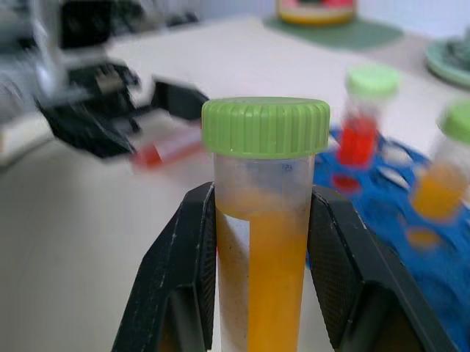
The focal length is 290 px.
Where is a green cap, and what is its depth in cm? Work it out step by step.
Pixel: (242, 127)
Endpoints: (203, 128), (328, 128)
Apparent size = 328 − 203 = 125 px
Real size ≈ 3.2 cm
Distance from the camera = focal length × real size ÷ apparent size = 290 × 3.2 ÷ 125 = 7.4 cm
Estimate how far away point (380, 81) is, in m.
0.193
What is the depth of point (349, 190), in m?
0.219
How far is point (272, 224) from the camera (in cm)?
7.6
